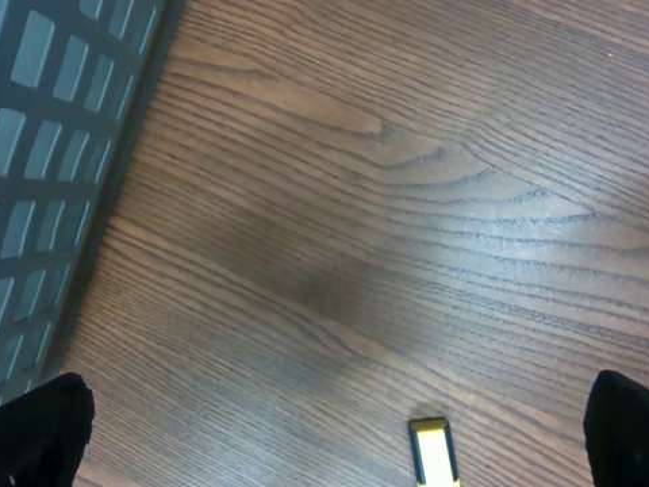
**What's the depth of point [525, 387] in this frame? Tell me briefly.**
From the viewpoint of this photo, point [525, 387] is 26.1 cm away.

**What's the depth of point [407, 25] in this frame? Tell me briefly.**
From the viewpoint of this photo, point [407, 25] is 25.9 cm away.

**What's the depth of point [613, 276] in this frame? Tell me briefly.**
From the viewpoint of this photo, point [613, 276] is 25.2 cm away.

**What's the depth of point [18, 436] in this frame? Tell me briefly.**
From the viewpoint of this photo, point [18, 436] is 7.0 cm away.

**What's the depth of point [390, 48] in this frame? Tell me briefly.**
From the viewpoint of this photo, point [390, 48] is 26.0 cm away.

**What's the depth of point [295, 432] in this frame? Tell me briefly.**
From the viewpoint of this photo, point [295, 432] is 27.8 cm away.

**Along the viewing direction, how far away is point [27, 461]? Tell me briefly.**
The z-distance from the camera to point [27, 461] is 7.0 cm.

**How far apart, point to point, are point [525, 387] and point [18, 436]? Tell me briefly.**
The estimated distance from point [18, 436] to point [525, 387] is 26.1 cm.

